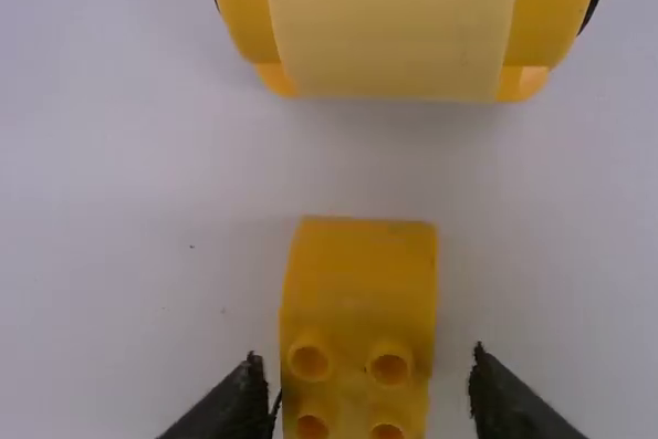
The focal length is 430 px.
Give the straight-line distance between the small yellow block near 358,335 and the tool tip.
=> 1.8 cm
